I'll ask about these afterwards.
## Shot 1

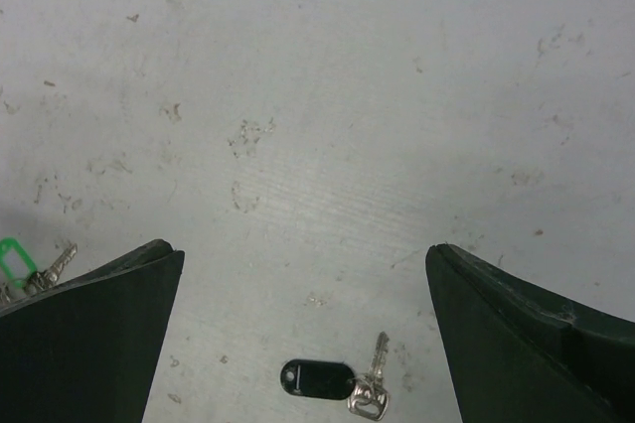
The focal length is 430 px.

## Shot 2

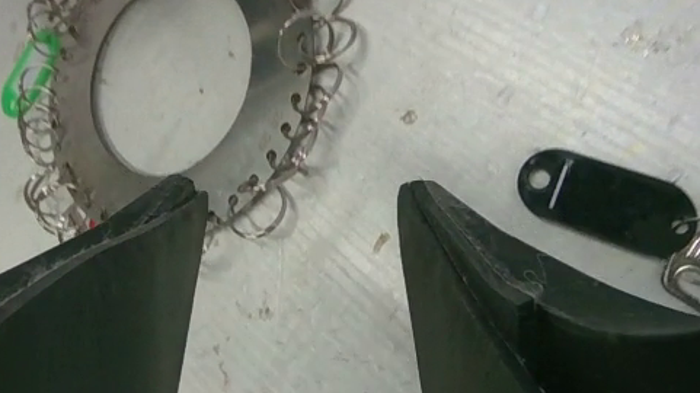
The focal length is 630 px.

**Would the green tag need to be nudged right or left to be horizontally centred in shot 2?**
right

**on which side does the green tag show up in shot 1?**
left

